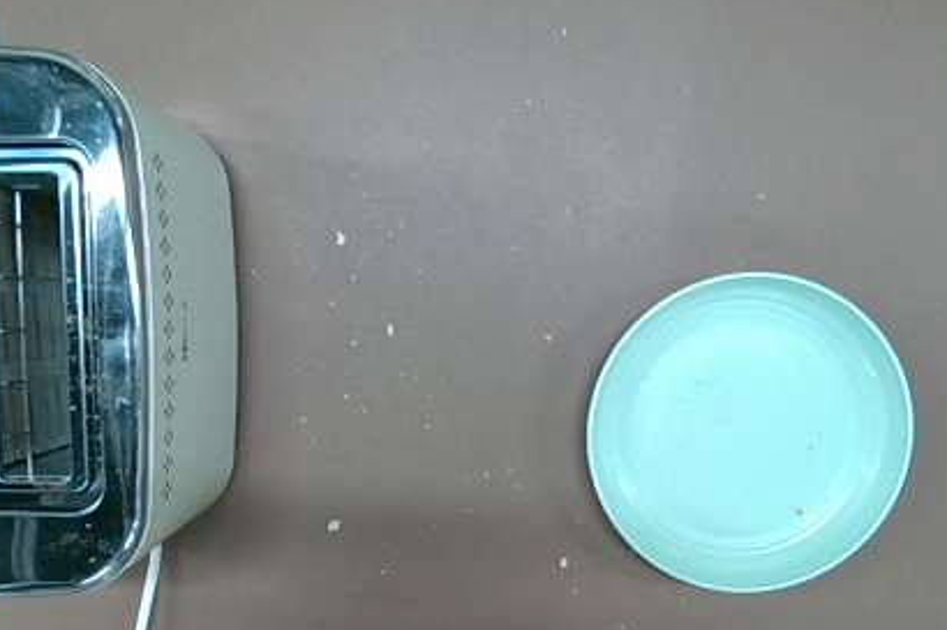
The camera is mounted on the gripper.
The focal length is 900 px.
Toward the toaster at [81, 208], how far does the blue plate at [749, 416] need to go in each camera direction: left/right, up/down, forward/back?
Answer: Left: 353 mm, up: 93 mm and back: 172 mm
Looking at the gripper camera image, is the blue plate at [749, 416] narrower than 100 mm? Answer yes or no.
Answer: No
